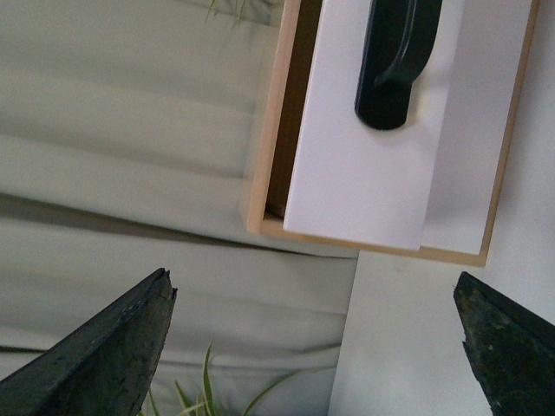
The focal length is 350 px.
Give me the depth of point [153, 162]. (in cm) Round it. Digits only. 51
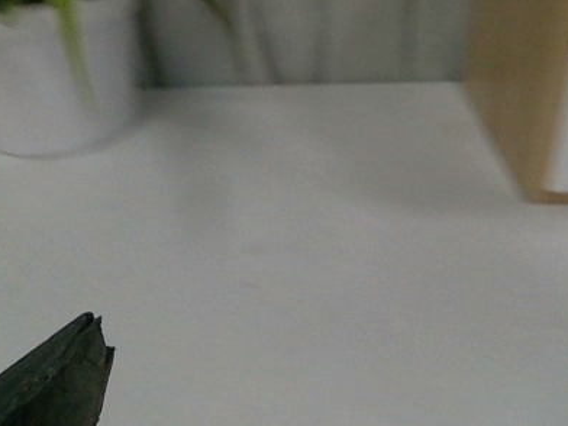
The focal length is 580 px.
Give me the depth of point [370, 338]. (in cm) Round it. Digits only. 31
